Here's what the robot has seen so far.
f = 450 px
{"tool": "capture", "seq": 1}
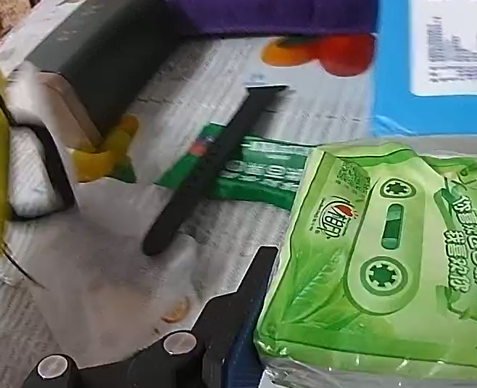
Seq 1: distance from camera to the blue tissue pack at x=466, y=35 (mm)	177
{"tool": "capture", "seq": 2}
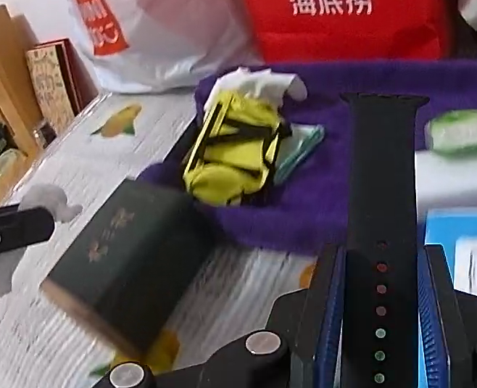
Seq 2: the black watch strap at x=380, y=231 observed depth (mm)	118
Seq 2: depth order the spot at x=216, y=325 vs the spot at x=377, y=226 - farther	spot at x=216, y=325
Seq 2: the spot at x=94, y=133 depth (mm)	577
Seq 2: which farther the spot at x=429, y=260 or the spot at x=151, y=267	spot at x=151, y=267
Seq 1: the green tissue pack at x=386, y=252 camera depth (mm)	94
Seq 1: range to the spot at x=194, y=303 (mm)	209
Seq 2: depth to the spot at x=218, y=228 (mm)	346
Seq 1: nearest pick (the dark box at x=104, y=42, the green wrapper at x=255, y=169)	green wrapper
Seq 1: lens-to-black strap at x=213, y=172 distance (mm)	245
